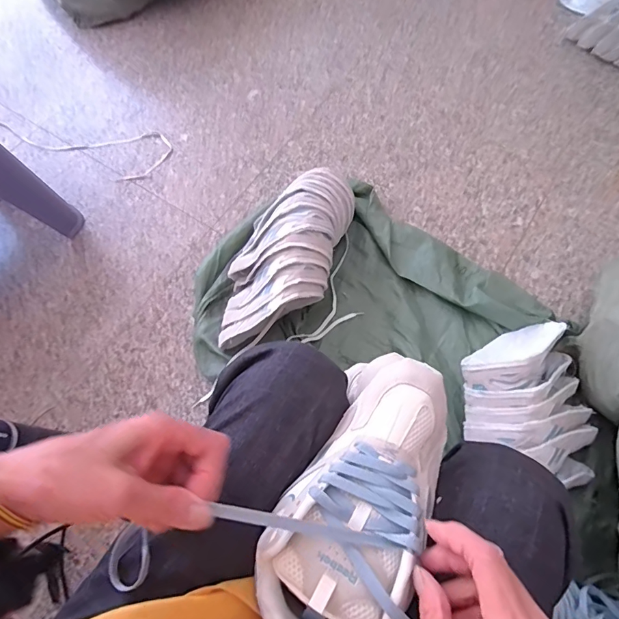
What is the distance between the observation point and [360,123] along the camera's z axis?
1087 millimetres

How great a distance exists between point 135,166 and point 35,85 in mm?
447

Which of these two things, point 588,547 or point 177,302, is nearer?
point 588,547

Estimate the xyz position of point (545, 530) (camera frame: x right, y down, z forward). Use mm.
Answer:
(175, 164, 307)

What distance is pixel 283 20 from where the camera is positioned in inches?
49.91

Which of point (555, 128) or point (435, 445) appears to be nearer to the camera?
point (435, 445)

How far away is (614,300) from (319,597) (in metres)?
0.712

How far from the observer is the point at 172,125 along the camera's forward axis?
109.9 centimetres

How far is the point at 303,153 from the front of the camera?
104.8cm

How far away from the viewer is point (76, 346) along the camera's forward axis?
86.5cm

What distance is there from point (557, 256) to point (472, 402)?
42.3 centimetres

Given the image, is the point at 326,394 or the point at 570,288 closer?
the point at 326,394

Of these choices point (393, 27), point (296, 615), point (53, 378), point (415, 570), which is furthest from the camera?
point (393, 27)

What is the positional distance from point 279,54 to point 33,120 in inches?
27.56

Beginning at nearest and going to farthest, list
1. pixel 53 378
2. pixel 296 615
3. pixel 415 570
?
pixel 415 570 → pixel 296 615 → pixel 53 378

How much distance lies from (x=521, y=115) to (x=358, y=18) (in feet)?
1.892

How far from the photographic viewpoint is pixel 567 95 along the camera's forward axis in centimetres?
108.3

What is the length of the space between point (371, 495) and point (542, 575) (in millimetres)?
139

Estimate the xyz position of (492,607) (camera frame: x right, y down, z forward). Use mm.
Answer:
(99, 160, 223)

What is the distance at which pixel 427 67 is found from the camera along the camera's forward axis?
114.8cm

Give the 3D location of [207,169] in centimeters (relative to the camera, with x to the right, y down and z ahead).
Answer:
(-25.7, -35.1, 104.3)

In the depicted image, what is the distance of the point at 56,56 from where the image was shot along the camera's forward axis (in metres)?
1.220

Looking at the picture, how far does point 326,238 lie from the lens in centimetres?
78.6
